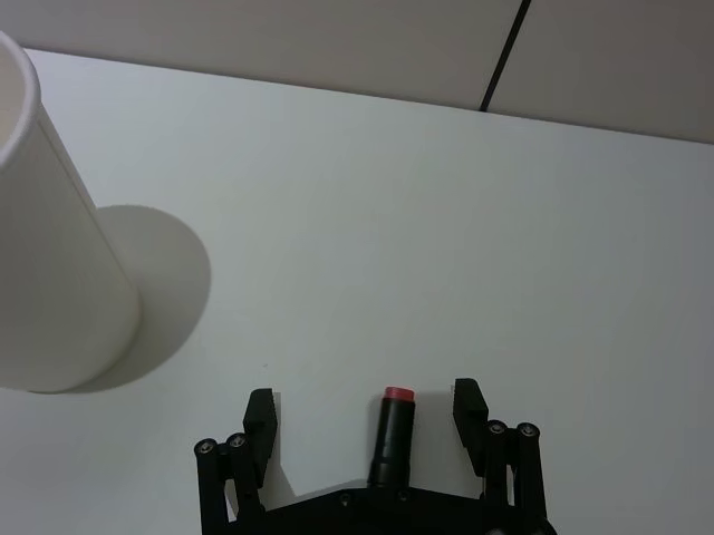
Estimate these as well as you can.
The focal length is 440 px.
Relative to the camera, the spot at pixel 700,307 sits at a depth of 21.1 centimeters.
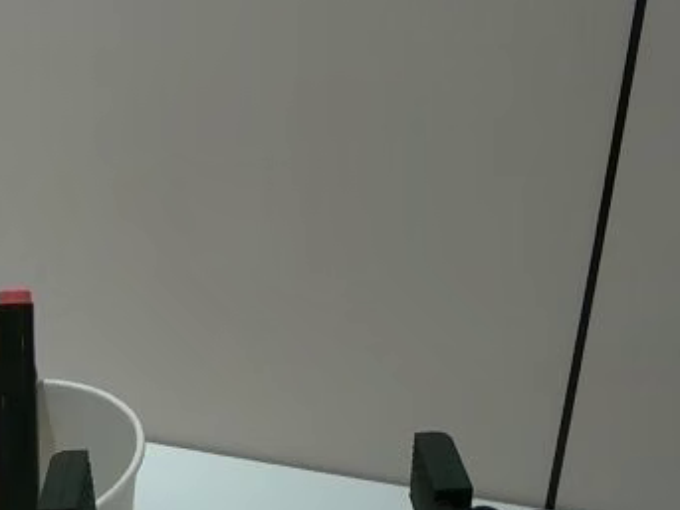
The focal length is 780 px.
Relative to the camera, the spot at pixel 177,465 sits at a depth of 41.0 centimeters.
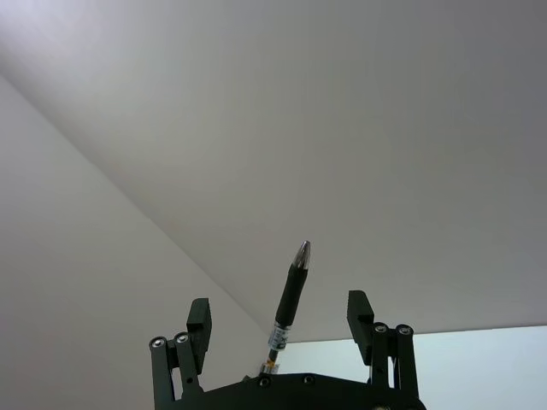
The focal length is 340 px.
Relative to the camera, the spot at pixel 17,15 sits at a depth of 54.8 centimeters.
